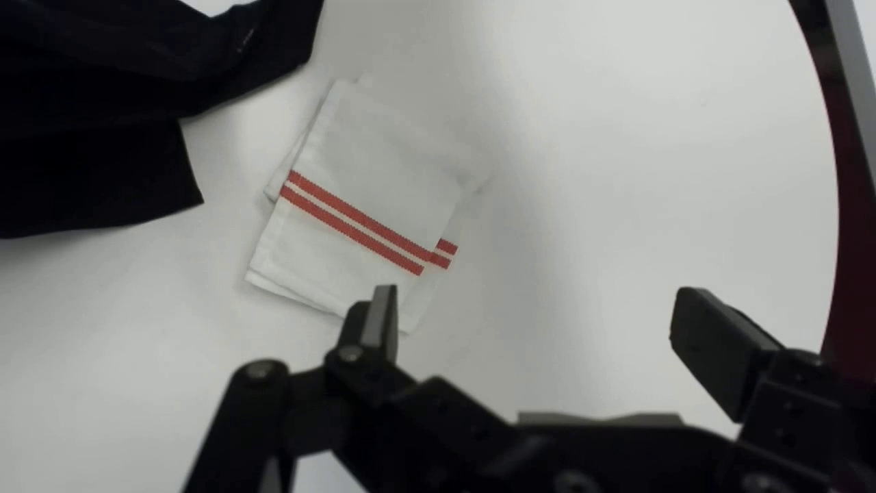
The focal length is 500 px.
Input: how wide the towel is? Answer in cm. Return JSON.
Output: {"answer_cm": 17.0}
